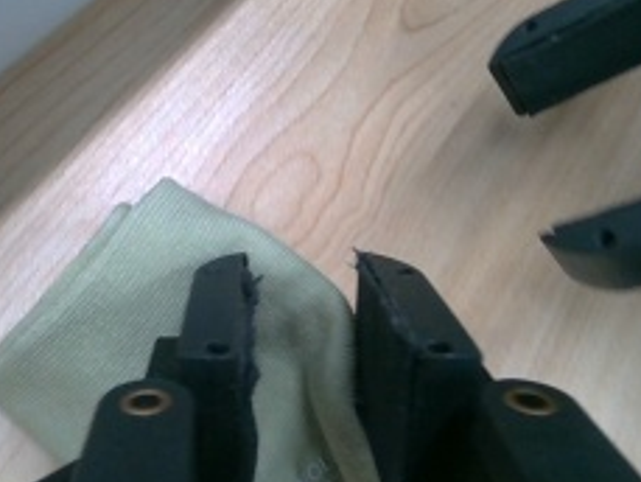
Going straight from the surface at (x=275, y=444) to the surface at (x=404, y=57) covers 12.2 centimetres.
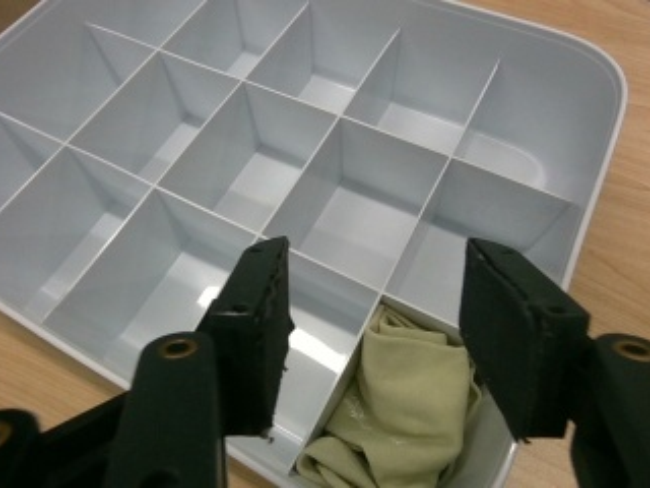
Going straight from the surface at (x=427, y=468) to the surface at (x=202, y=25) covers 28.5 centimetres.
